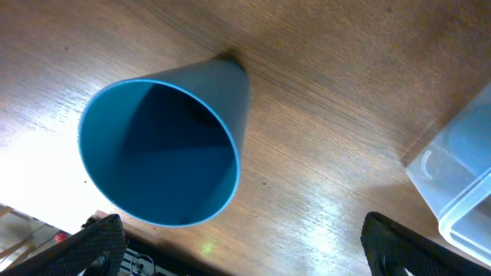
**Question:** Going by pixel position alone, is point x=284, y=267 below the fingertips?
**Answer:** yes

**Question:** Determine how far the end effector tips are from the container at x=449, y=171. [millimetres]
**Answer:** 240

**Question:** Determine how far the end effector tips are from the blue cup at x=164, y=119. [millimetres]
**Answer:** 164

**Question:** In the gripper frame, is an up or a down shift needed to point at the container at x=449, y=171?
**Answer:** down

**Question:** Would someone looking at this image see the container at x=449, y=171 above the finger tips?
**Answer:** yes

